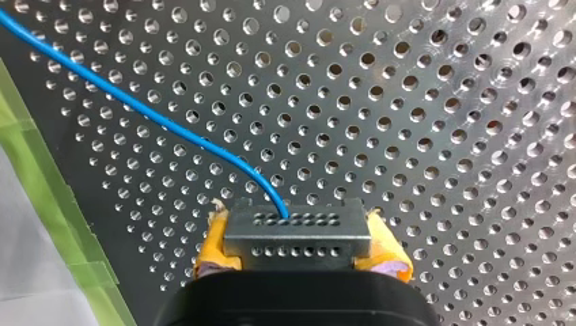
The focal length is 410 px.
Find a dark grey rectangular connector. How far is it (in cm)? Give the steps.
Location: (314, 241)
Edge pixels: (226, 234), (368, 235)
Size in pixels = √((368 - 226)² + (235 - 234)²) = 142 px
Physical size ≈ 3.9 cm
Depth = focal length × physical size / size in pixels = 410 × 3.9 / 142 = 11.3 cm
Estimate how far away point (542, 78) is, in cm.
22.8
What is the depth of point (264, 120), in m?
0.268
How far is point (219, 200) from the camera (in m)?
0.300
